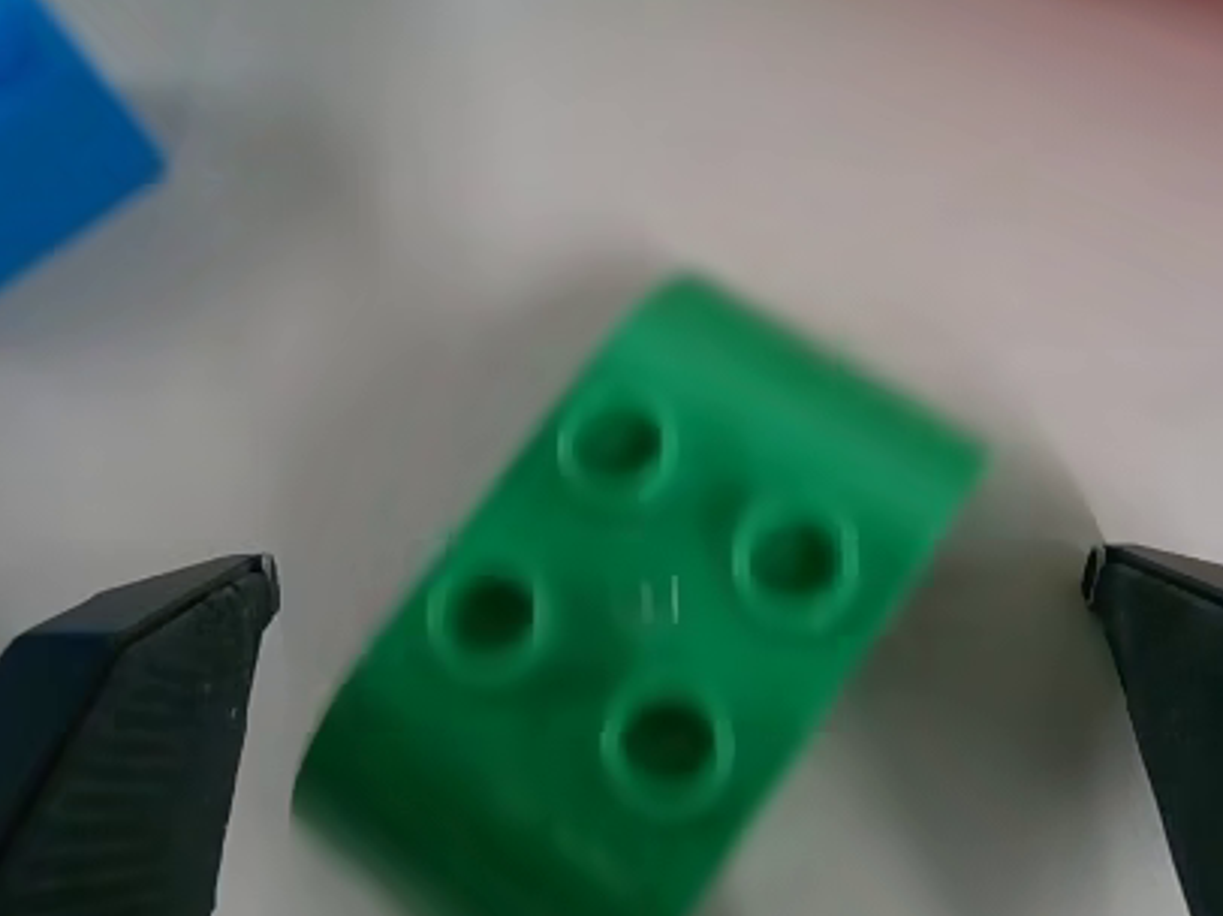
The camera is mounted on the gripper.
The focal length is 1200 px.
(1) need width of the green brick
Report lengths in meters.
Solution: 0.032 meters
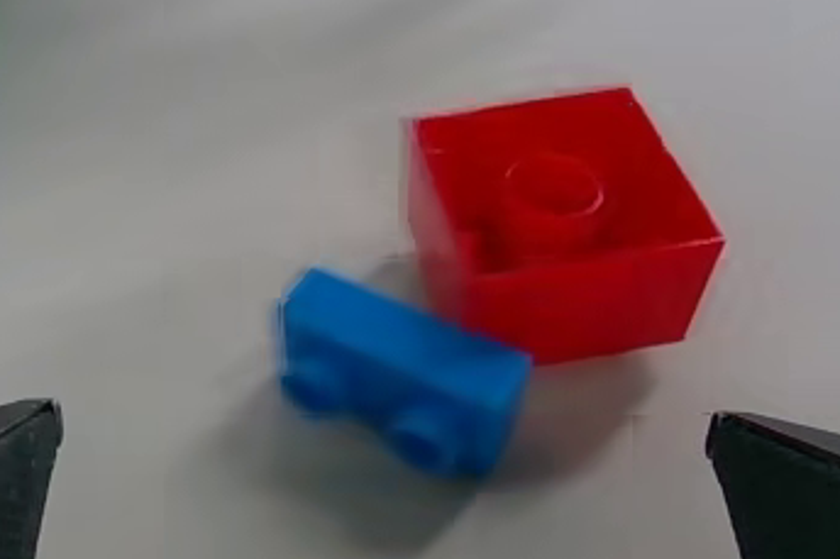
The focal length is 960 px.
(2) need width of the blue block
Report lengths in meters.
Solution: 0.017 meters
